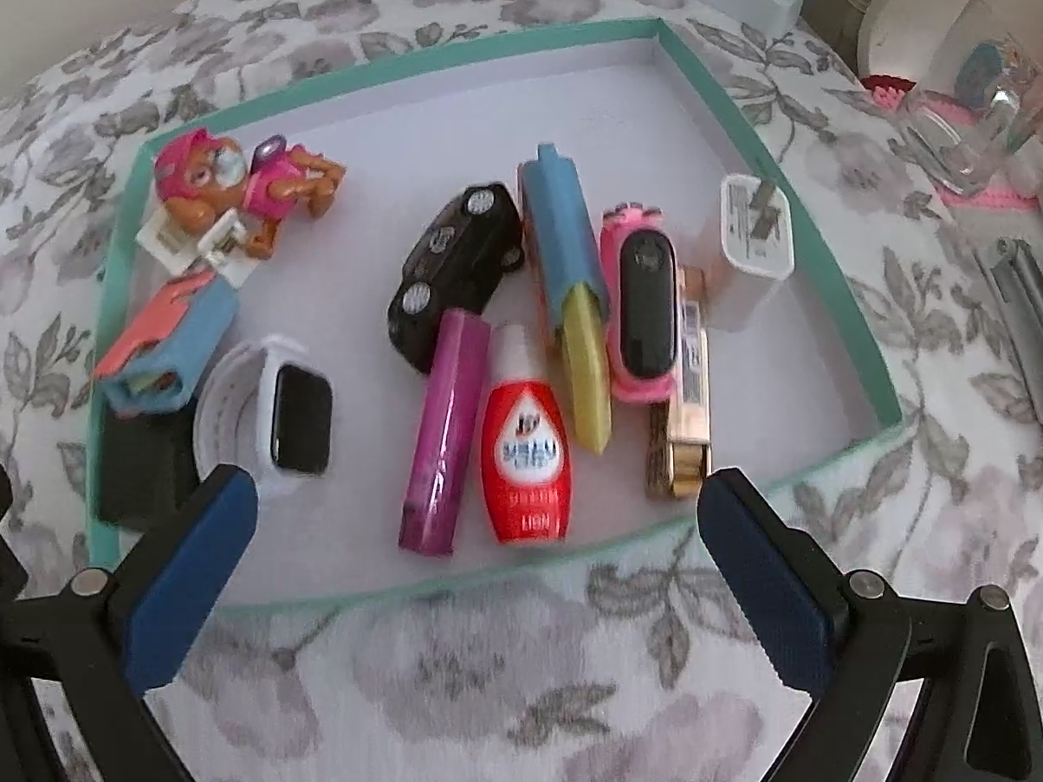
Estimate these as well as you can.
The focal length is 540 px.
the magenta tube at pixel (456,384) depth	172 millimeters
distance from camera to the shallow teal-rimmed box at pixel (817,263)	179 millimeters
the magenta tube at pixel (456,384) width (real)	18 millimeters
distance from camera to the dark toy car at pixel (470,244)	186 millimeters
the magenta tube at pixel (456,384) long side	80 millimeters
